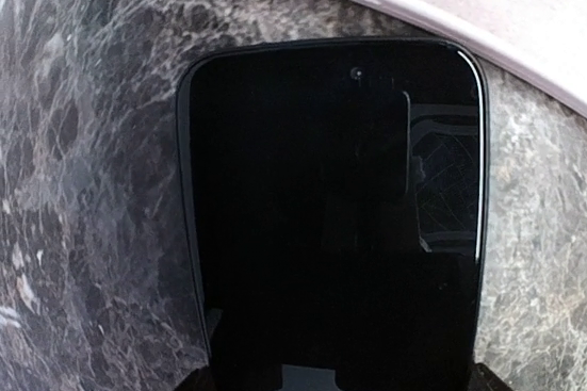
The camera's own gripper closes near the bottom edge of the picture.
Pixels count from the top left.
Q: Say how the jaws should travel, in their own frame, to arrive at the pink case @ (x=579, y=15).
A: right by 6.1 centimetres; up by 10.0 centimetres; forward by 2.2 centimetres
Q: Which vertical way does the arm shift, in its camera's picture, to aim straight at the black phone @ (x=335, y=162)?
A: up
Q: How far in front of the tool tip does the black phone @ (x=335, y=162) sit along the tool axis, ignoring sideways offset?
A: ~1.4 centimetres
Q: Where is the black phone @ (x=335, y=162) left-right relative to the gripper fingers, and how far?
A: left by 0.2 centimetres
